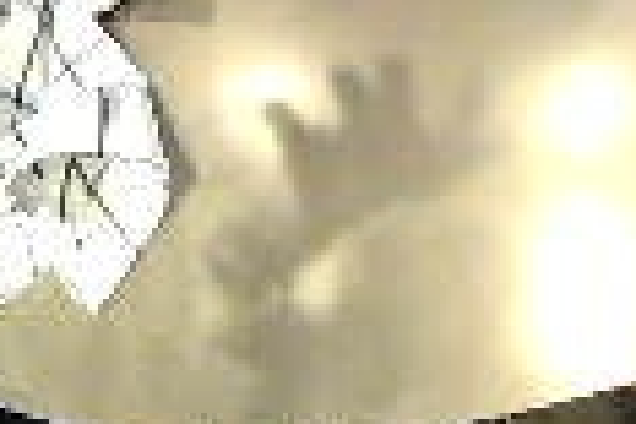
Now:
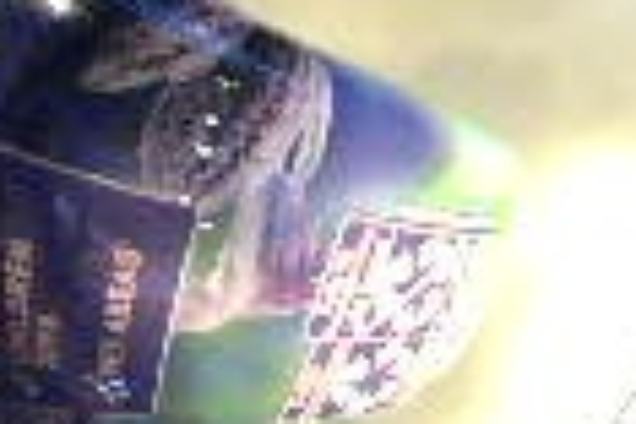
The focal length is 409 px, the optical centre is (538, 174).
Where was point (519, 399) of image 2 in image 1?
out of view
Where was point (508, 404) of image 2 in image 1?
out of view
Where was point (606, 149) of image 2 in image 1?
out of view
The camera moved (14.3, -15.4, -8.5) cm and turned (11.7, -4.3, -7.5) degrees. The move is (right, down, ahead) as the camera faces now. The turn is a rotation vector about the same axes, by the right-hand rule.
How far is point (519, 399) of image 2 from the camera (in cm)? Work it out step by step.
Same point in image 1: out of view, so can't triangulate
Estimated depth: about 39.0 cm
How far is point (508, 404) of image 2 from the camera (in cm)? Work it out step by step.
Same point in image 1: out of view, so can't triangulate
Estimated depth: about 38.6 cm
